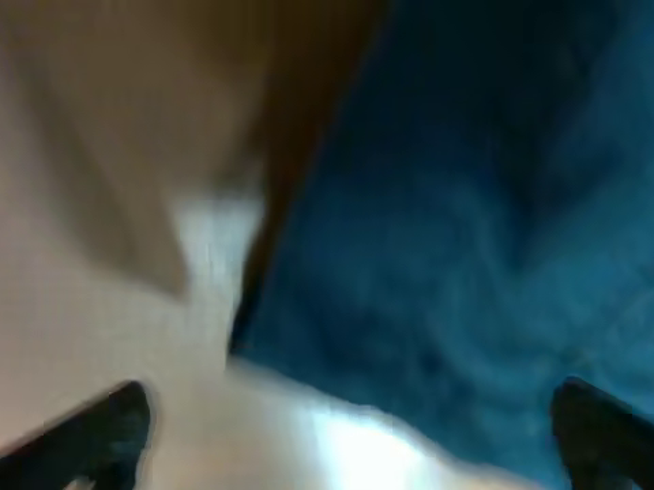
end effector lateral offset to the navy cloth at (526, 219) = 4.6 cm to the right
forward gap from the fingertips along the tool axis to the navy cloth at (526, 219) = 3.5 cm
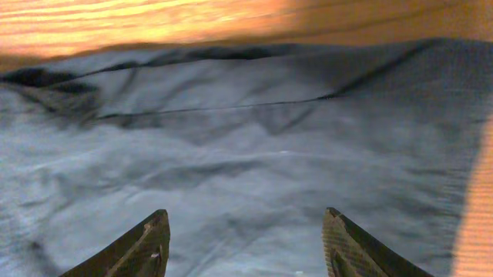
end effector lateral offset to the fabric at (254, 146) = 0.8 cm to the right
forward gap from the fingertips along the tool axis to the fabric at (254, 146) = 11.1 cm
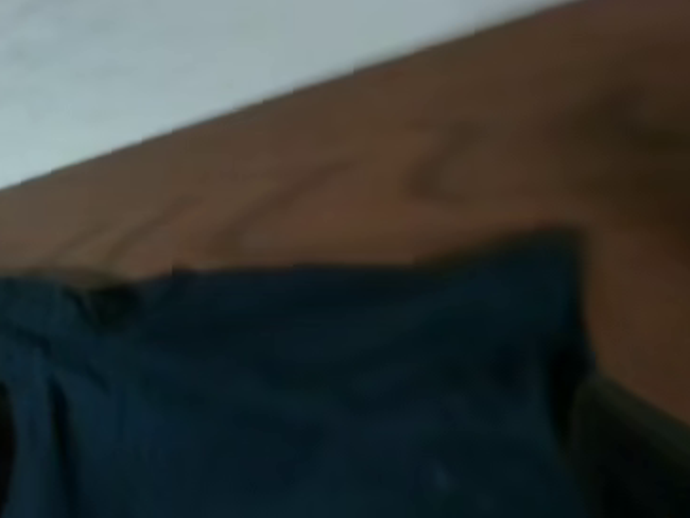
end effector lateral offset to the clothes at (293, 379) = 0.2 cm to the right
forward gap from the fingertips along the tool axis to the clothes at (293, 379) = 18.5 cm
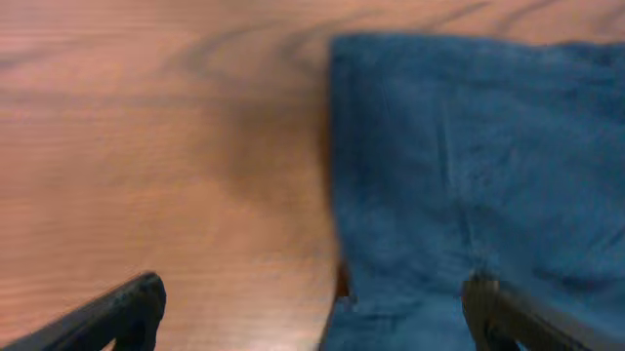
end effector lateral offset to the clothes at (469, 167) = 13.3 cm to the right
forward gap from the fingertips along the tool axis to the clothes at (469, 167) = 17.7 cm
